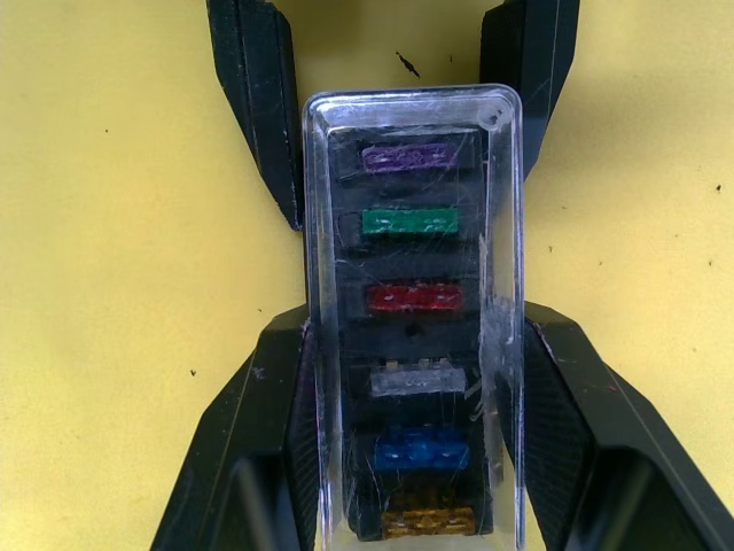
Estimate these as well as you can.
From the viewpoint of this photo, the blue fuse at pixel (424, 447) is 8.6 centimeters away.
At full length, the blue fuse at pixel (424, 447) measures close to 1.8 centimeters.
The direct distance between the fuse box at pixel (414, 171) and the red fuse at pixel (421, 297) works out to 2.5 centimeters.
